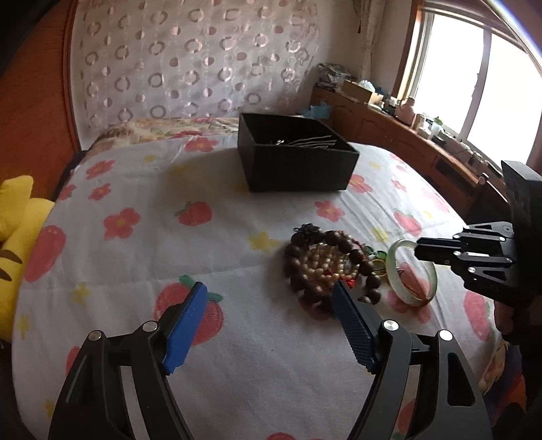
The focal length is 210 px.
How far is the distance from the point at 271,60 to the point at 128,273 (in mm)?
2135

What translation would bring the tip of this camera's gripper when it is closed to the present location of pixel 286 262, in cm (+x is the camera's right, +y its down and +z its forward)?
(1.2, -1.0, 2.6)

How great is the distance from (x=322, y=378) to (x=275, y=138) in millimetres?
306

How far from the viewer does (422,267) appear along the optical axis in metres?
0.19

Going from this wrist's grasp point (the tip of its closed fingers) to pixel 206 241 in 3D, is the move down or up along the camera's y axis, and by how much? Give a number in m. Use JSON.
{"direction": "up", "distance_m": 0.025}

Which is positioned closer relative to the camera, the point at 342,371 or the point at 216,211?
the point at 342,371

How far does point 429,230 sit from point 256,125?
29.7 centimetres

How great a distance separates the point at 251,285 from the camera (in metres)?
0.15

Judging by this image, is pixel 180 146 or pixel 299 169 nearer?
pixel 299 169

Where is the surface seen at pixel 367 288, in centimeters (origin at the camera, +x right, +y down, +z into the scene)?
(8.1, 4.9, 15.6)

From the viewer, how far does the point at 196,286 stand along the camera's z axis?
0.11 m

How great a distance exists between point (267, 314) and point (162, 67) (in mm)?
2035

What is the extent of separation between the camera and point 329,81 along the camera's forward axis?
167.0 centimetres

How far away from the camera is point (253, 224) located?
192mm

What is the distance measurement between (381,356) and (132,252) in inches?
7.21

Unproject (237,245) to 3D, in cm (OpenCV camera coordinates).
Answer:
(-2.8, 1.3, 17.3)

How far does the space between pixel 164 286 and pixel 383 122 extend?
1.69 m

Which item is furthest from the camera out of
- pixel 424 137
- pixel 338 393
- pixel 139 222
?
pixel 424 137

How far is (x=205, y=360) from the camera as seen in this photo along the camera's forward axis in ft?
0.34

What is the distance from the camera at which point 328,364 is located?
0.11 m

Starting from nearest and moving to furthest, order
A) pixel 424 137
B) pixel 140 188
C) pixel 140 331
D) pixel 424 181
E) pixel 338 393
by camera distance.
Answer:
pixel 140 331
pixel 338 393
pixel 140 188
pixel 424 181
pixel 424 137

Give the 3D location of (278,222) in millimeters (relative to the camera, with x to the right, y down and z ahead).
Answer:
(8, -7, 199)

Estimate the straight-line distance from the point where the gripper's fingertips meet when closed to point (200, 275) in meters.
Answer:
0.06

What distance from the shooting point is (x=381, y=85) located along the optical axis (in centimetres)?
147.5

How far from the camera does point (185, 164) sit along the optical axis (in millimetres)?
251

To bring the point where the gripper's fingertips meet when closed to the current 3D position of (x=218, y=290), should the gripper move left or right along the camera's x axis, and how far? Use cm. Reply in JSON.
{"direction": "left", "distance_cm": 3.7}

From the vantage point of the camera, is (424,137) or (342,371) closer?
(342,371)
